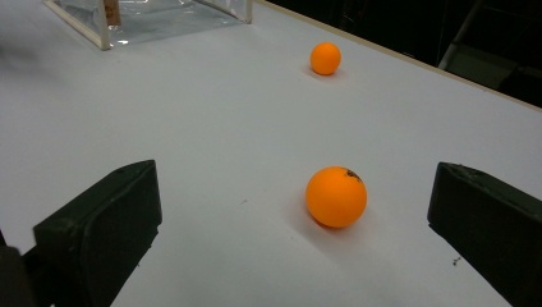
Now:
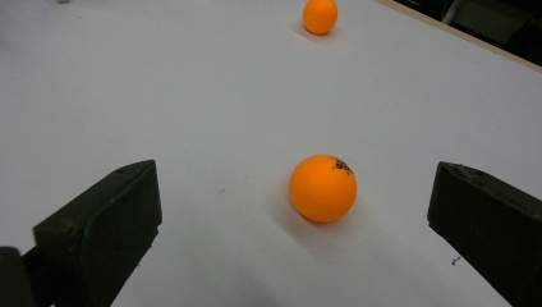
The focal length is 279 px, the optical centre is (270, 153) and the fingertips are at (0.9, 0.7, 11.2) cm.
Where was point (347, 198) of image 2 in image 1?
[358, 204]
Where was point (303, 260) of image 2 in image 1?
[320, 262]
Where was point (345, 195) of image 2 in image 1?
[356, 200]
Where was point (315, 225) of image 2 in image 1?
[329, 231]
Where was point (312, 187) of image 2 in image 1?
[326, 194]
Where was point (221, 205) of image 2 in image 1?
[243, 213]
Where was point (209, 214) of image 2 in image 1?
[232, 221]
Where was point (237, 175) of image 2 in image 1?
[256, 188]
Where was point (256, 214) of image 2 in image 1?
[275, 221]
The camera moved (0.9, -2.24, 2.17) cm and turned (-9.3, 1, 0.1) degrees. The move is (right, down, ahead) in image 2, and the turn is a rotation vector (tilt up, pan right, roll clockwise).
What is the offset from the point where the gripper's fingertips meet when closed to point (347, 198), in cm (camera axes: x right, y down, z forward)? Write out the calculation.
Same point in image 1: (358, 204)
Lens distortion: small
Corrected for the turn = (358, 204) rotated by (9.3, -1, -0.1) degrees = (351, 158)
Disparity in y = 158 - 198 = -40 px
Pixels from centre = 158 - 153 = 5 px
Depth = (focal length * move down - pixels from centre * move ahead) / disparity = (279 * (-2.24) - 5 * 2.17) / (-40) = (-624.96 - 10.85) / (-40) = -635.81 / (-40) = 15.9 cm
Right of the camera = (x - centre x) * depth / focal length = (347 - 270) * 15.9 / 279 = 4.4 cm
Down from the camera = (y - centre y) * depth / focal length = (198 - 153) * 15.9 / 279 = 2.6 cm
From the fingertips = (right, down, depth) - fingertips = (4.4, 2.6, 15.9) - (0.9, 0.7, 11.2) = (3.5, 1.9, 4.7) cm
If I closed now, would that point be between the fingertips? no
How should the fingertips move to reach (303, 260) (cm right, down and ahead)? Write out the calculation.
Same point in image 1: (320, 262)
Lens distortion: small
Corrected for the turn = (320, 262) rotated by (9.3, -1, -0.1) degrees = (313, 212)
Disparity in y = 212 - 260 = -48 px
Pixels from centre = 212 - 153 = 59 px
Depth = (focal length * move down - pixels from centre * move ahead) / disparity = (279 * (-2.24) - 59 * 2.17) / (-48) = (-624.96 - 128.03) / (-48) = -752.99 / (-48) = 15.7 cm
Right of the camera = (x - centre x) * depth / focal length = (303 - 270) * 15.7 / 279 = 1.9 cm
Down from the camera = (y - centre y) * depth / focal length = (260 - 153) * 15.7 / 279 = 6.0 cm
From the fingertips = (right, down, depth) - fingertips = (1.9, 6.0, 15.7) - (0.9, 0.7, 11.2) = (1.0, 5.3, 4.5) cm
If I closed now, would that point be between the fingertips? no
